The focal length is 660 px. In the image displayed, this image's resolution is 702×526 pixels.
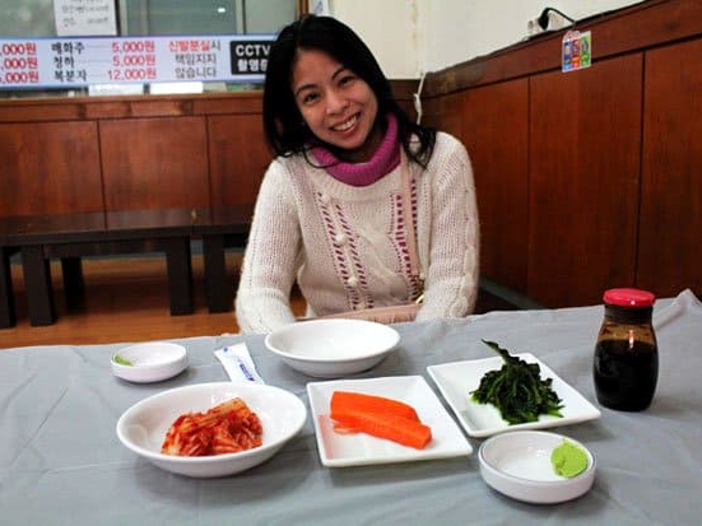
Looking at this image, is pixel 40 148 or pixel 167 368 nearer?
pixel 167 368

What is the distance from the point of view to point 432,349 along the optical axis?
96cm

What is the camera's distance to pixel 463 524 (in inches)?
21.1

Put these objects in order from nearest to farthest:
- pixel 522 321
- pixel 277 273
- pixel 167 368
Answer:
pixel 167 368
pixel 522 321
pixel 277 273

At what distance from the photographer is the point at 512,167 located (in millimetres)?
2698

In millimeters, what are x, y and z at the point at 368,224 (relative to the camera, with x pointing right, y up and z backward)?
(40, 85, -1464)

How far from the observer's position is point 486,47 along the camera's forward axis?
2.92 m

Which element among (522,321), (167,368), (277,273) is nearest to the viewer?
(167,368)

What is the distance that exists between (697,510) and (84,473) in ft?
1.78

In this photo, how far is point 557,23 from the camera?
227 centimetres

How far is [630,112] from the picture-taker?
6.14 feet

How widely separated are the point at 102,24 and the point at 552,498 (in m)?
4.25

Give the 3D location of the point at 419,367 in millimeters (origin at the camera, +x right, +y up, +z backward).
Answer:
(94, -142, -901)

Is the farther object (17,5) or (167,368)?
(17,5)

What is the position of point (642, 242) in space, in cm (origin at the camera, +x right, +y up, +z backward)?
(82, 6, -185)

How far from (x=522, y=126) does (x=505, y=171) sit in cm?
25

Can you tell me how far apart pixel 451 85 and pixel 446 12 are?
16.5 inches

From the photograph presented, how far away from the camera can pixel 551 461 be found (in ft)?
1.97

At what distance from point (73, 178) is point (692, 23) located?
3.51m

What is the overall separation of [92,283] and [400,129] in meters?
2.88

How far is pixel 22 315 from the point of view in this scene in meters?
3.25

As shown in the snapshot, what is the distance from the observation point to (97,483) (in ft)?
1.99

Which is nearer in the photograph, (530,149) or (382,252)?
(382,252)
